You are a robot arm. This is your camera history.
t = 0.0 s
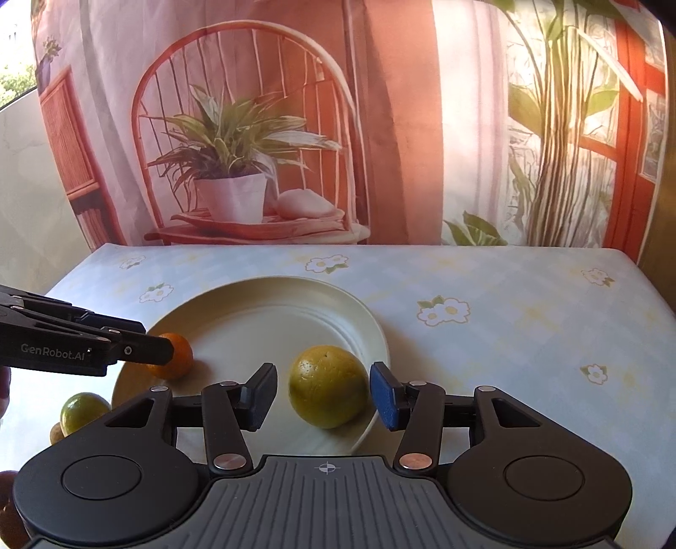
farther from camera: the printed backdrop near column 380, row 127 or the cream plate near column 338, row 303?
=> the printed backdrop
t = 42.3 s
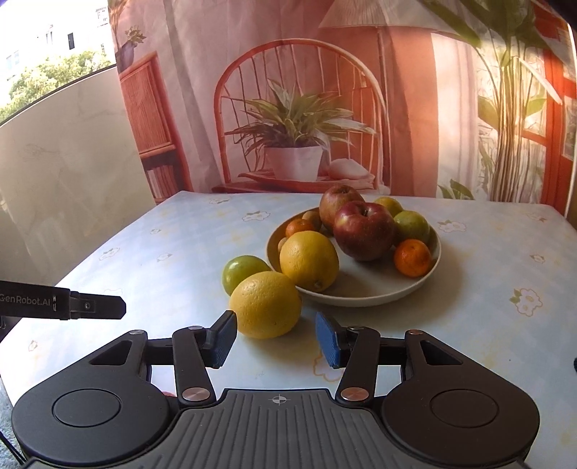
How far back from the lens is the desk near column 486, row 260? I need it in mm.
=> about 247 mm
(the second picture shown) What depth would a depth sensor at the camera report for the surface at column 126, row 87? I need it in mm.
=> about 612 mm
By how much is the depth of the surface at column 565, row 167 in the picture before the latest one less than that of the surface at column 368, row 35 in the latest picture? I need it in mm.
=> 53 mm
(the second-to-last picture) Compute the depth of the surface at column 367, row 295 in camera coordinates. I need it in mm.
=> about 280 mm
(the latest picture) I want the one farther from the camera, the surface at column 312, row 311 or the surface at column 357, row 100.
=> the surface at column 357, row 100
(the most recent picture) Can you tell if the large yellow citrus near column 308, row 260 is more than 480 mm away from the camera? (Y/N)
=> N
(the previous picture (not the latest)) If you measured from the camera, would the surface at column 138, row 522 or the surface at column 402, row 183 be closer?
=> the surface at column 138, row 522
